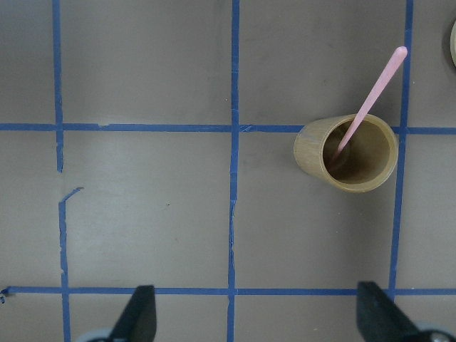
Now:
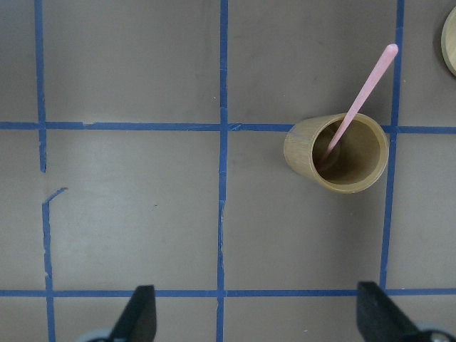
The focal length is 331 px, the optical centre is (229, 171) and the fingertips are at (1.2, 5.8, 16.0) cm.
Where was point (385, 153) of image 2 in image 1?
[395, 153]
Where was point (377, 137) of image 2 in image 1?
[387, 137]
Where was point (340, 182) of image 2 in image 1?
[350, 181]
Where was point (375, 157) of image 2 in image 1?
[385, 158]
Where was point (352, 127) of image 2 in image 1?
[362, 127]
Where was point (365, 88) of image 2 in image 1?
[375, 89]
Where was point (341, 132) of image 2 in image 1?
[351, 133]
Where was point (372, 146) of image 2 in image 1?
[382, 146]
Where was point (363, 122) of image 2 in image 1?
[373, 122]
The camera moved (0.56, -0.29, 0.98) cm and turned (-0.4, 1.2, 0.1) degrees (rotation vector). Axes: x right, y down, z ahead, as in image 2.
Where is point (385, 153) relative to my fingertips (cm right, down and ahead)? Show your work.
Same point in image 1: (395, 153)
Lens distortion: small
With the camera's turn undone = (395, 153) rotated by (0.4, -1.2, -0.1) degrees = (386, 151)
Shift in y = 151 − 153 = -2 px, too small to triangulate
Depth by eye ≈ 33.5 cm
Right of the camera = (x − centre x) × depth ÷ focal length = (385 − 229) × 33.5 ÷ 331 = 15.8 cm
Down from the camera = (y − centre y) × depth ÷ focal length = (153 − 171) × 33.5 ÷ 331 = -1.8 cm
From the fingertips = (right, down, depth) − fingertips = (15.8, -1.8, 33.5) − (1.2, 5.8, 16.0) = (14.6, -7.6, 17.5) cm
Would closing now pinch that exact spot? no
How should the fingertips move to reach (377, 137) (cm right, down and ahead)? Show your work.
Same point in image 1: (387, 137)
Lens distortion: small
With the camera's turn undone = (387, 137) rotated by (0.4, -1.2, -0.1) degrees = (379, 135)
Shift in x = 379 − 377 = 2 px, too small to triangulate
Depth by eye ≈ 33.8 cm
Right of the camera = (x − centre x) × depth ÷ focal length = (377 − 229) × 33.8 ÷ 331 = 15.1 cm
Down from the camera = (y − centre y) × depth ÷ focal length = (137 − 171) × 33.8 ÷ 331 = -3.5 cm
From the fingertips = (right, down, depth) − fingertips = (15.1, -3.5, 33.8) − (1.2, 5.8, 16.0) = (13.9, -9.3, 17.8) cm
Would closing now pinch that exact spot? no
